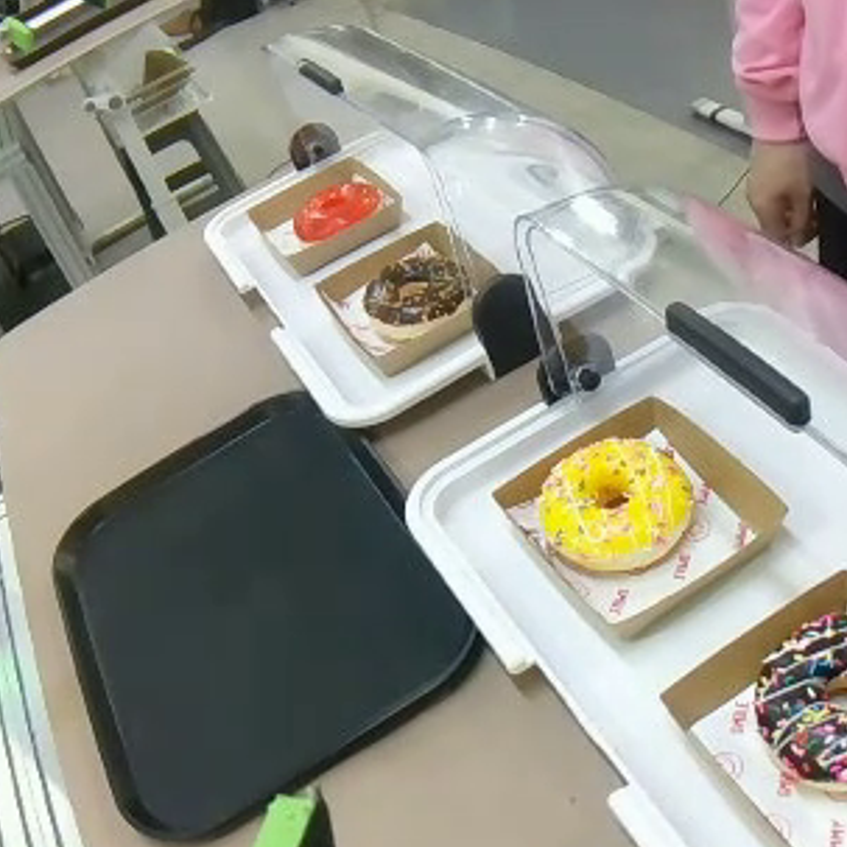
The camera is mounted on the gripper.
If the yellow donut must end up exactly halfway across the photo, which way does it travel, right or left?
left

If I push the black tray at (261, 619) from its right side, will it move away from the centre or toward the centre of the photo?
away from the centre

